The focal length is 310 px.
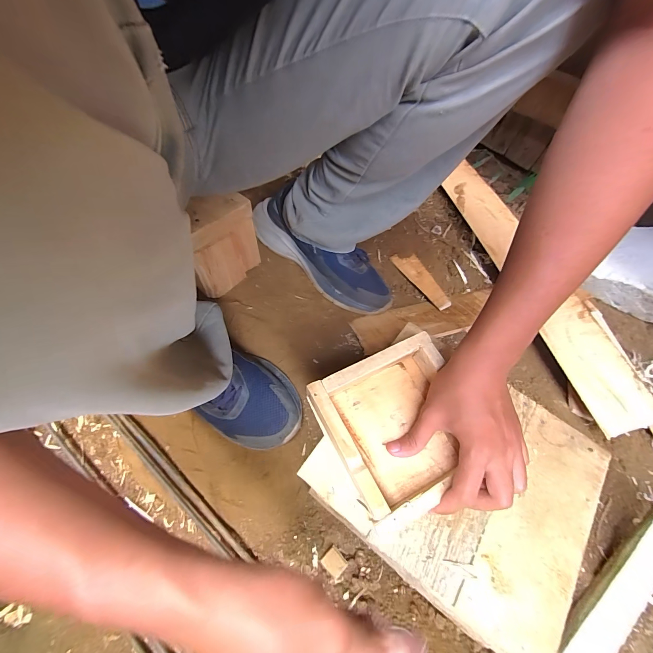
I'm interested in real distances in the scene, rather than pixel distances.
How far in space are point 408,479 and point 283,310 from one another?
308mm

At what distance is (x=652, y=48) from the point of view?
0.184 m

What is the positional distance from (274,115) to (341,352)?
31.7 cm

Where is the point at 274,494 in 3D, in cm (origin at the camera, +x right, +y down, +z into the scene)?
(-6.9, 22.3, 41.6)

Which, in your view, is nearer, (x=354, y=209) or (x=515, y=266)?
(x=515, y=266)

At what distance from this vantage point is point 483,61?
0.750 ft

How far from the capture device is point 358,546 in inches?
15.15

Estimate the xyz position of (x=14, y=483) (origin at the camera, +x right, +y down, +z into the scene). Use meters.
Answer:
(-0.166, 0.084, 0.165)

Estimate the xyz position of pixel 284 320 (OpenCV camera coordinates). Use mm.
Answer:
(-68, -9, 502)

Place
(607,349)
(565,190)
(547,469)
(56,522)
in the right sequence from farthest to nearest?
(607,349) → (547,469) → (565,190) → (56,522)

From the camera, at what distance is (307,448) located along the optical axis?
16.60 inches

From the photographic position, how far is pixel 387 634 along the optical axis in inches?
7.79

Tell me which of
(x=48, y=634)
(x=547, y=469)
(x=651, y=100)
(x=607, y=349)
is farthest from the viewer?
(x=607, y=349)

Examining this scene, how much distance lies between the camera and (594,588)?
343 mm

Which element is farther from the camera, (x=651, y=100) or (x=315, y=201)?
(x=315, y=201)

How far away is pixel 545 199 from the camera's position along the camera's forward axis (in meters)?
0.249

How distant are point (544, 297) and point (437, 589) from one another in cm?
27.8

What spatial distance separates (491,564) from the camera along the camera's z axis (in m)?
0.296

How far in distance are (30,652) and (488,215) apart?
972 mm

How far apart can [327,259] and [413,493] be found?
37.2 cm

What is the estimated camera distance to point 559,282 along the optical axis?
255 millimetres

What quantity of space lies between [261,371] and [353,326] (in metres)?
0.181
